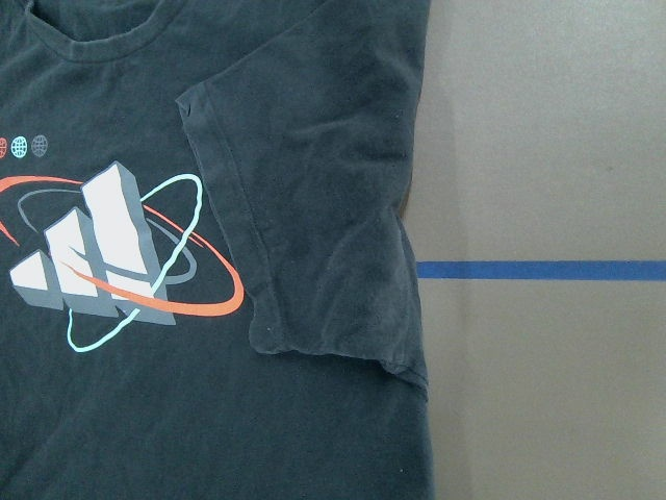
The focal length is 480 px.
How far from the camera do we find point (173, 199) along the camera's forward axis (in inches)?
13.18

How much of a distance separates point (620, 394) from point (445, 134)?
0.162 metres

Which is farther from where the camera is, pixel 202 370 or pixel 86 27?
pixel 86 27

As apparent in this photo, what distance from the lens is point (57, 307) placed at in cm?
36.8

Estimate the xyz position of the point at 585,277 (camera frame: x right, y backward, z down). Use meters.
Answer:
(0.129, -0.247, 0.015)

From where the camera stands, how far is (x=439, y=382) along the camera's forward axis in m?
0.270

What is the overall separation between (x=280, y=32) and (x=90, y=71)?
0.159 meters

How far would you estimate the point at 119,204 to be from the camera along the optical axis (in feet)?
1.152

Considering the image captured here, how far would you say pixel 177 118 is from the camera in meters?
0.334

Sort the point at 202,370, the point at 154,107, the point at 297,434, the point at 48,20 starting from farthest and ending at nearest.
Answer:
the point at 48,20 > the point at 154,107 > the point at 202,370 > the point at 297,434

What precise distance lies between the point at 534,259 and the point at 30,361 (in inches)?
14.68

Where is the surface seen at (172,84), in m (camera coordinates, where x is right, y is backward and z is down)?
(-0.113, -0.336, -0.114)

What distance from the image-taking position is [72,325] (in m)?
0.363

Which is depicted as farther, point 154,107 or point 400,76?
point 154,107

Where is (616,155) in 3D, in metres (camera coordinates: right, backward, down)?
(0.143, -0.244, -0.047)

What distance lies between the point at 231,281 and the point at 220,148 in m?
0.089

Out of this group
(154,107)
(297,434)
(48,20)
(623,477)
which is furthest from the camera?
(48,20)

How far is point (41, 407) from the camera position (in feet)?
1.210

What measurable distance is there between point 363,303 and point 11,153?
0.326 meters

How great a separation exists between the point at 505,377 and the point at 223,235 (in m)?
0.192

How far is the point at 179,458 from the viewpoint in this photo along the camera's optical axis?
0.323 metres

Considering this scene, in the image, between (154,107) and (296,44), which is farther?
(154,107)

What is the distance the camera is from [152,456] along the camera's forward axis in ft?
1.087
